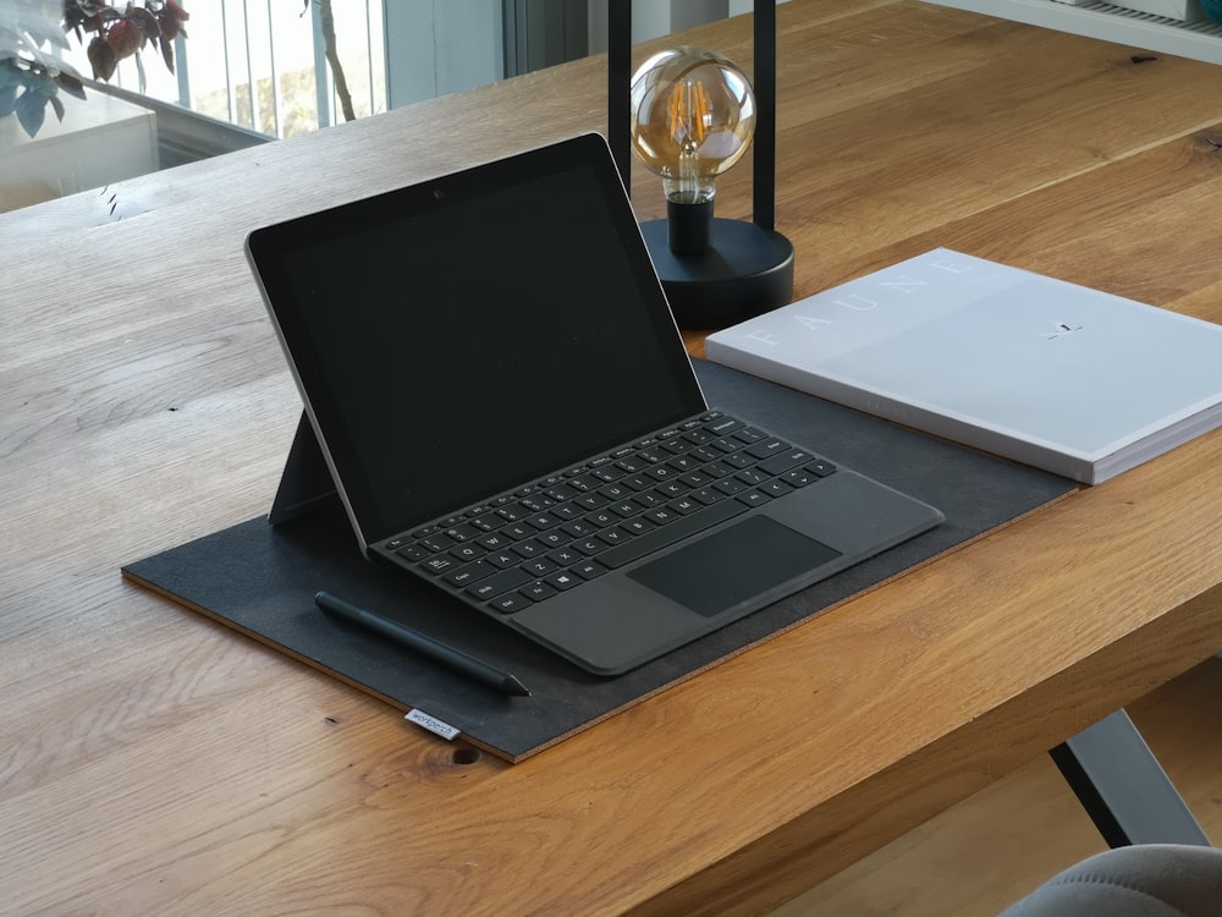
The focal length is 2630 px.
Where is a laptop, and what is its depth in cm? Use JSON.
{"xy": [549, 417], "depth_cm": 139.4}
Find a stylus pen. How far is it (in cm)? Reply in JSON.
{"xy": [422, 646], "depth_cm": 124.9}
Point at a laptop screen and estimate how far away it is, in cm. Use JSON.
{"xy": [473, 330], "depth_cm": 138.3}
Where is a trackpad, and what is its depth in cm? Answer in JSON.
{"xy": [733, 565], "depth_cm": 131.5}
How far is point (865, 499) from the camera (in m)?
1.376
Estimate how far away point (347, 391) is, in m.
1.329
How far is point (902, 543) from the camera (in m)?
1.347
